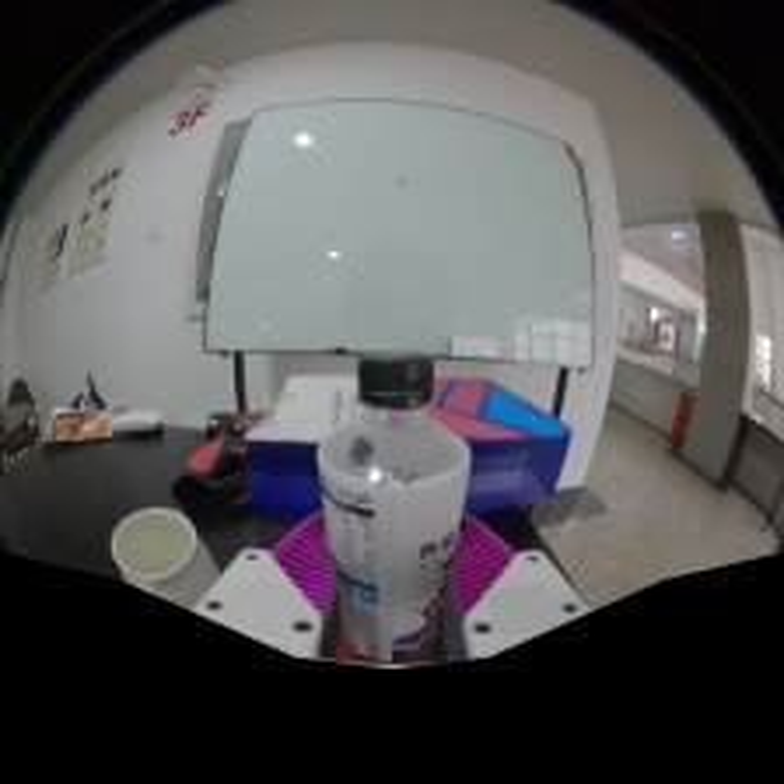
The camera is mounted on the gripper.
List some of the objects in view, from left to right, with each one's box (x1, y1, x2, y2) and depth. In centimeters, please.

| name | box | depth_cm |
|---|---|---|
| red and black tool | [172, 413, 266, 508] | 36.0 |
| whiteboard | [206, 102, 595, 368] | 74.4 |
| blue cardboard box | [248, 378, 570, 518] | 35.1 |

